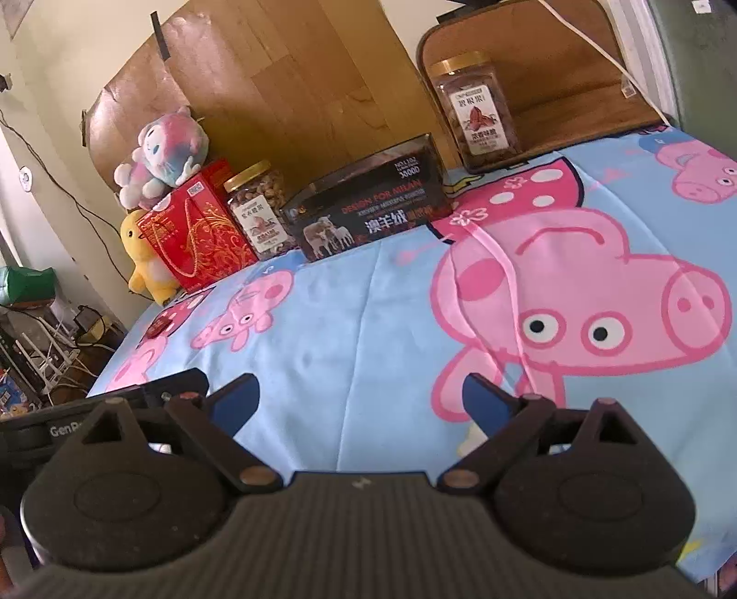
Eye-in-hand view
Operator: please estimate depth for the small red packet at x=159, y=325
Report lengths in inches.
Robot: 22.7
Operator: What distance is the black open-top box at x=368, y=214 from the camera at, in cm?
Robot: 39.4
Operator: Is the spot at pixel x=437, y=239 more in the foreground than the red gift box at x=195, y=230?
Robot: Yes.
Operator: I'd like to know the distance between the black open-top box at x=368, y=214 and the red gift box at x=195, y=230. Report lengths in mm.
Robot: 356
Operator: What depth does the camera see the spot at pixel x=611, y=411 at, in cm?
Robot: 7.0
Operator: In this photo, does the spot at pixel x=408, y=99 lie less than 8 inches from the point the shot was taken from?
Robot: No.
